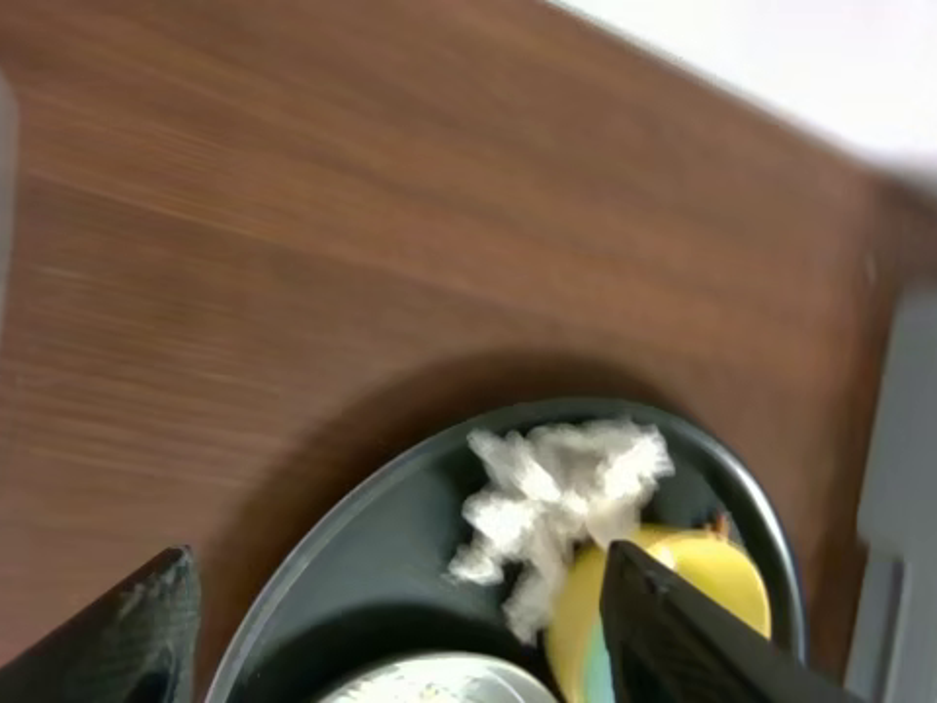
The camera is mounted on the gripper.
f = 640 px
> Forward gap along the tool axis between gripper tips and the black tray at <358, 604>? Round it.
14cm
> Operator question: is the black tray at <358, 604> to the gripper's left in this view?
yes
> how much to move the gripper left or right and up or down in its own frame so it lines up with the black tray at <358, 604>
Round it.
left 2cm, then down 16cm
